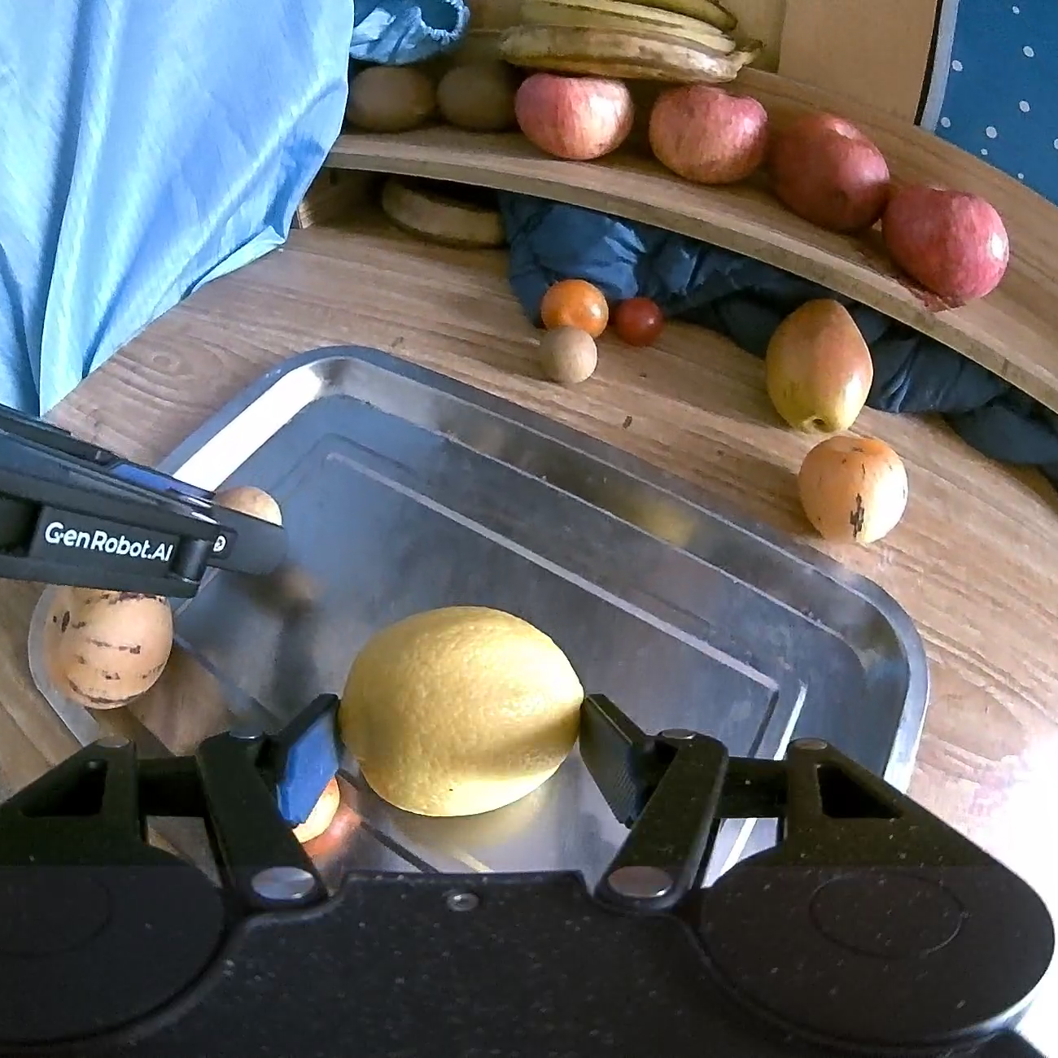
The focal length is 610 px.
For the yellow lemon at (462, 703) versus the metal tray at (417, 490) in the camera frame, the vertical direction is down.
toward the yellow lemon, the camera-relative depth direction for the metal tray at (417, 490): closer
